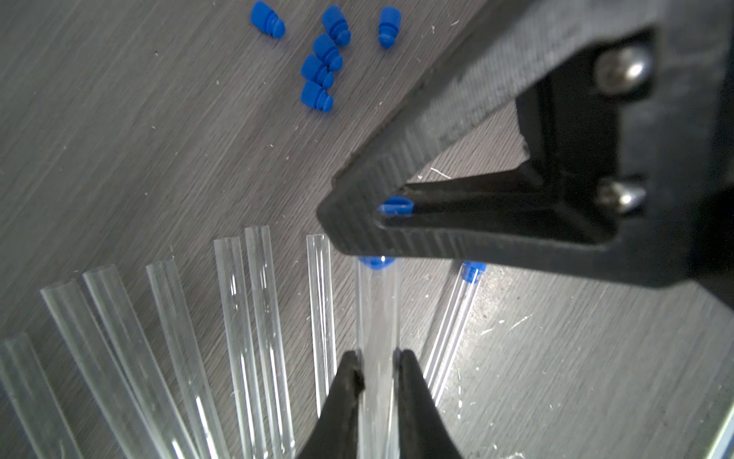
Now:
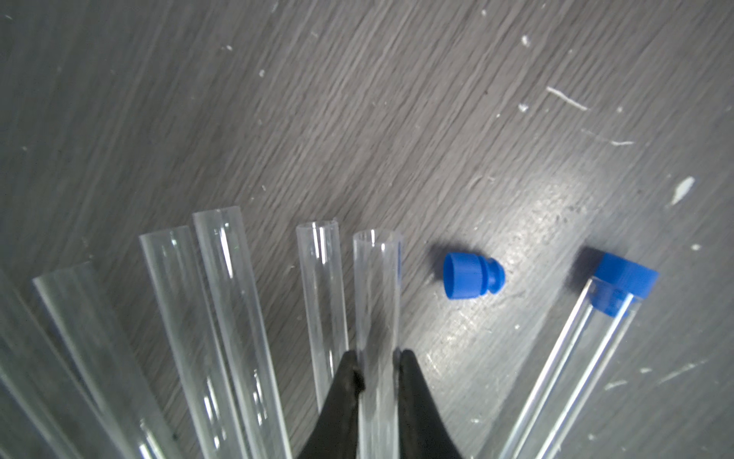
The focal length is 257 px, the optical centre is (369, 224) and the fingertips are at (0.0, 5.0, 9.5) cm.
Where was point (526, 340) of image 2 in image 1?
[432, 305]
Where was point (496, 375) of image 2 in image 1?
[417, 327]
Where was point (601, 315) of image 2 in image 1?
[466, 284]
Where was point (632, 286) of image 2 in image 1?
[475, 264]
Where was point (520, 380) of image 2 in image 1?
[431, 330]
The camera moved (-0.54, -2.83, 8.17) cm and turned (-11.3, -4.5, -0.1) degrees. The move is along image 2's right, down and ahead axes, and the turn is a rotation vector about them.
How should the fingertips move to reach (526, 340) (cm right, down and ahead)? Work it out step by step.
Match in image 1: (432, 305)
Lens distortion: small
Corrected for the turn = (432, 305) rotated by (11.3, 4.5, 0.1) degrees = (451, 253)
Shift in y = 253 - 340 = -87 px
Pixels from centre = 253 - 224 = 29 px
Depth = (focal length * move down - pixels from centre * move ahead) / shift = (257 * (-2.83) - 29 * 8.17) / (-87) = (-727.31 - 236.93) / (-87) = -964.24 / (-87) = 11.1 cm
Right of the camera: about 6.8 cm
Down from the camera: about 4.7 cm
From the fingertips = (right, down, depth) - fingertips = (6.8, 4.7, 11.1) - (0.0, 5.0, 9.5) = (6.8, -0.3, 1.6) cm
If I closed now, would that point be between the fingertips? no
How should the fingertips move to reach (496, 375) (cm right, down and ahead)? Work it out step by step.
Match in image 1: (417, 327)
Lens distortion: small
Corrected for the turn = (417, 327) rotated by (11.3, 4.5, 0.1) degrees = (435, 273)
Shift in y = 273 - 375 = -102 px
Pixels from centre = 273 - 224 = 49 px
Depth = (focal length * move down - pixels from centre * move ahead) / shift = (257 * (-2.83) - 49 * 8.17) / (-102) = (-727.31 - 400.33) / (-102) = -1127.64 / (-102) = 11.1 cm
Right of the camera: about 5.5 cm
Down from the camera: about 6.1 cm
From the fingertips = (right, down, depth) - fingertips = (5.5, 6.1, 11.1) - (0.0, 5.0, 9.5) = (5.5, 1.1, 1.6) cm
If I closed now, would that point be between the fingertips? no
